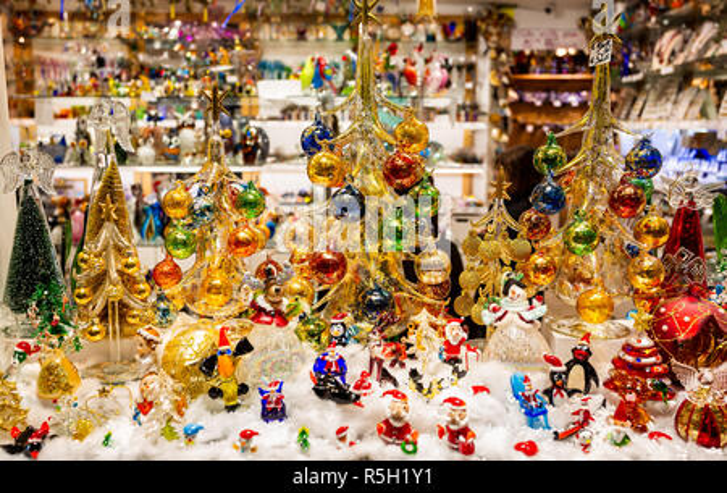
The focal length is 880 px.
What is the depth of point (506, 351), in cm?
82.0
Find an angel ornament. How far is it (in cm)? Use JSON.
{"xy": [516, 325], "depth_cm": 80.9}
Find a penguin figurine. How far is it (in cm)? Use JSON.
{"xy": [580, 367], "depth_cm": 78.4}
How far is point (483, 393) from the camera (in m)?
0.78
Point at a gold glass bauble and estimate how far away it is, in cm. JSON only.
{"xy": [57, 375], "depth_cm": 75.5}
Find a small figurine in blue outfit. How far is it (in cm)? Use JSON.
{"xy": [530, 401], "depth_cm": 73.2}
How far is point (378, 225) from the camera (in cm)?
83.1
